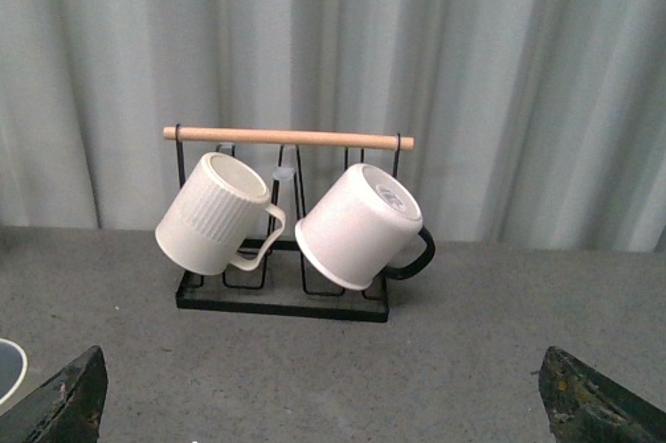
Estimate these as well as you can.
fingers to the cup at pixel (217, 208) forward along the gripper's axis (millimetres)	358
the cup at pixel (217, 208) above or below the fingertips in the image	above
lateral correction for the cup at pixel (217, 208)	left
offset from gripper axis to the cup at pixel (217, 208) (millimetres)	left by 57 / down by 146
